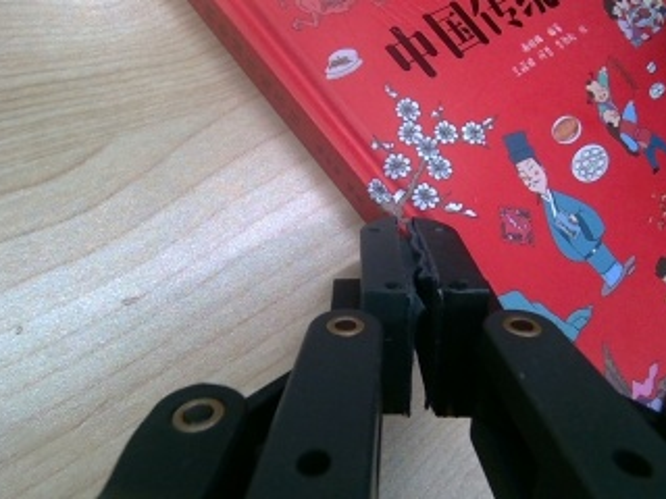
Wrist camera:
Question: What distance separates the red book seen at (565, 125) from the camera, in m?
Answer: 0.124 m

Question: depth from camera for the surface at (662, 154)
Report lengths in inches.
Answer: 5.3 in

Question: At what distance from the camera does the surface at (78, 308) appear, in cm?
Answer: 9.3 cm

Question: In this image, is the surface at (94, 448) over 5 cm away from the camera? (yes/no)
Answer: yes

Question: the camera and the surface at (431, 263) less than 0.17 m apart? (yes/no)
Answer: yes

